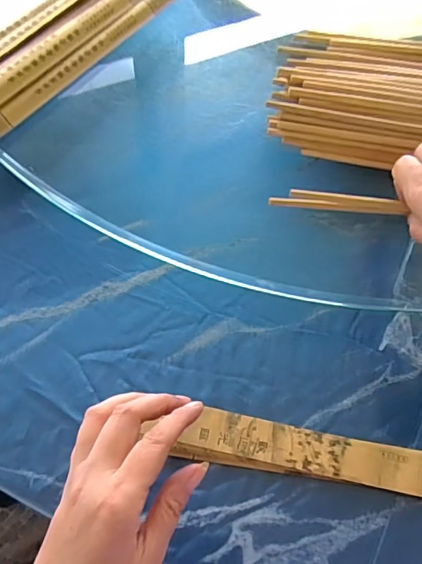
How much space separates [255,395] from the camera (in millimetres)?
374

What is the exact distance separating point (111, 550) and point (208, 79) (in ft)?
1.366

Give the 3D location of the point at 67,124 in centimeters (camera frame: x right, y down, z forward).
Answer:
(-12.8, -13.8, 45.9)

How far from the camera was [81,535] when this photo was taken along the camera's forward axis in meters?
0.235

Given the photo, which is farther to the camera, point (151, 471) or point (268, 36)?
point (268, 36)

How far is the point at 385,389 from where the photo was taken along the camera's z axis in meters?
0.382

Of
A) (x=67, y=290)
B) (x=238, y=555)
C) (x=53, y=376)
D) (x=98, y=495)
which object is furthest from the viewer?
(x=67, y=290)

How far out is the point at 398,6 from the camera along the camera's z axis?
1.823 feet

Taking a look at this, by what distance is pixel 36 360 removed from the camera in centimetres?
37.9

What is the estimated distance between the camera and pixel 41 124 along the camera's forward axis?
45.0 centimetres

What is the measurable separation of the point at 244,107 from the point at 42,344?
281mm

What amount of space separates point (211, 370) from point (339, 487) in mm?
130

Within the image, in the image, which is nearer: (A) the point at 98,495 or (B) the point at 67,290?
(A) the point at 98,495

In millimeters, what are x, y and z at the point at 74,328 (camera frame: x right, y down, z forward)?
(-112, 38, 394)

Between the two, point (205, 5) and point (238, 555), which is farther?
point (205, 5)

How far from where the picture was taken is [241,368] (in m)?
0.385

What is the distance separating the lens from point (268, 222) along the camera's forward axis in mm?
453

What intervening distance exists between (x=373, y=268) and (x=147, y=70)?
0.279m

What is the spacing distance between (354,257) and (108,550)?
31.0cm

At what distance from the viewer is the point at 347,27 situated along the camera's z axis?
0.540 metres

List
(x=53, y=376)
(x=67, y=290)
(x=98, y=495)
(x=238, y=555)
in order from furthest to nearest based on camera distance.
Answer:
1. (x=67, y=290)
2. (x=53, y=376)
3. (x=238, y=555)
4. (x=98, y=495)

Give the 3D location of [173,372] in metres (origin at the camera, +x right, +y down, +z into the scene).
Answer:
(-0.029, 0.072, 0.379)

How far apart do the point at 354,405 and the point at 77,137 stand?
0.332 m
